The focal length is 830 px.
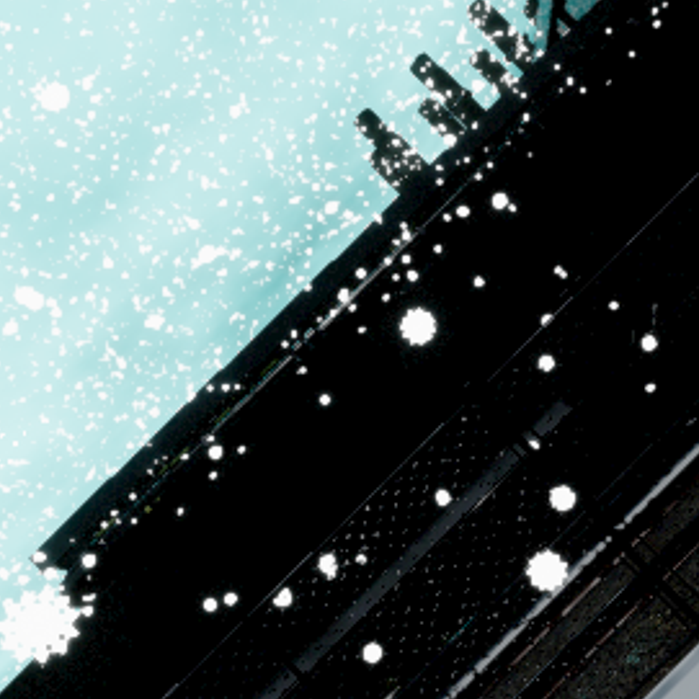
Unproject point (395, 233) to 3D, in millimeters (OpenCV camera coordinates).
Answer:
(1784, -3835, 29180)

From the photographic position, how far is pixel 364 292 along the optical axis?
2793cm

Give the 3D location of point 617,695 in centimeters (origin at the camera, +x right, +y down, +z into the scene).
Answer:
(181, 234, 514)

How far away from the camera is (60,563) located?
29.5 m

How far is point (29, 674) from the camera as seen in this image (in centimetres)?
1112

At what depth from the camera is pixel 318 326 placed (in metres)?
28.2

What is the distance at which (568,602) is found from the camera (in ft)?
26.4

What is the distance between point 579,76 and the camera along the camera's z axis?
2796 centimetres

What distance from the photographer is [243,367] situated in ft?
94.7

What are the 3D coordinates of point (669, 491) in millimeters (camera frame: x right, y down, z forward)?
(3335, 1491, 8087)

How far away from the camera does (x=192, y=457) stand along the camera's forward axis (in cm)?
2804

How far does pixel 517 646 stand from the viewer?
318 inches
